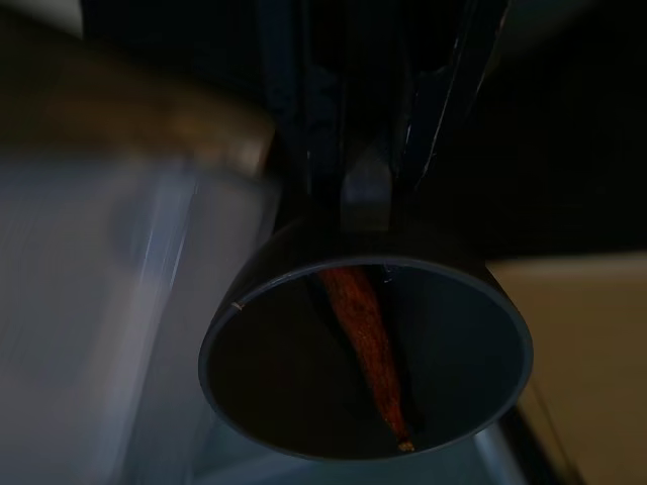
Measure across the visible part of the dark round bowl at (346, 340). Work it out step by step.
True span: about 7.8 cm
Endpoints: (205, 337), (531, 346)
Span in the image = sqrt((531 - 205)^2 + (346 - 337)^2) = 326 px
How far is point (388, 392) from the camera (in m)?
0.142
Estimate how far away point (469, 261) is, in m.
0.087
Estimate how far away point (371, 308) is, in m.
0.141
